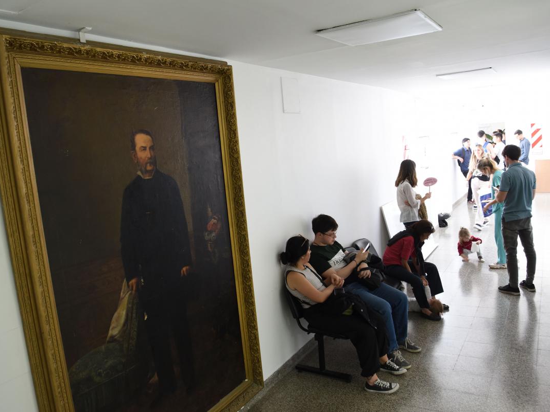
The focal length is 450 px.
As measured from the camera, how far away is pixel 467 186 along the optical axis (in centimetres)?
1390

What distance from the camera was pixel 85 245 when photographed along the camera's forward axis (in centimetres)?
248

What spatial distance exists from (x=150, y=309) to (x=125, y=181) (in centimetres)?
83

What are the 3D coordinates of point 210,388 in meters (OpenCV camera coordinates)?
(-0.48, 1.37, 3.35)

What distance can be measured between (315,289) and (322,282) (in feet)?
1.12

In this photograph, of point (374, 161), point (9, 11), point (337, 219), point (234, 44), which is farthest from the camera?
point (374, 161)

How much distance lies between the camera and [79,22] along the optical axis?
233cm

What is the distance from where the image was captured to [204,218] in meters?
3.31

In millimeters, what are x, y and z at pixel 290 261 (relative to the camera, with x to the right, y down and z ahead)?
(140, 494, 3953)

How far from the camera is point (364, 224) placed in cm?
608

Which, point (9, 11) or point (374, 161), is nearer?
point (9, 11)

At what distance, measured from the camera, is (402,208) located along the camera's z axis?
6.23 meters

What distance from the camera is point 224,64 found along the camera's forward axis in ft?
11.3

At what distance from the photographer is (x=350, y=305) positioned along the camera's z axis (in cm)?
384

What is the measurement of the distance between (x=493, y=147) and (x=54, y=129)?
43.9 ft

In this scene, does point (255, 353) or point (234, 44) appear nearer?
point (234, 44)

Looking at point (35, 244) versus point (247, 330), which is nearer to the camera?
point (35, 244)

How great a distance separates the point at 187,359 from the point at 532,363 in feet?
9.80

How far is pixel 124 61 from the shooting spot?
2737mm

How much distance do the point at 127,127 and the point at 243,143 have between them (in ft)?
3.79

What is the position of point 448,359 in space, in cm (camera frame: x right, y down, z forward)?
(161, 143, 412)

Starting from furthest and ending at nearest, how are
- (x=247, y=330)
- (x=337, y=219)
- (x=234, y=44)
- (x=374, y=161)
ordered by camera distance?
1. (x=374, y=161)
2. (x=337, y=219)
3. (x=247, y=330)
4. (x=234, y=44)

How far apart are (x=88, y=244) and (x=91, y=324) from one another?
454mm
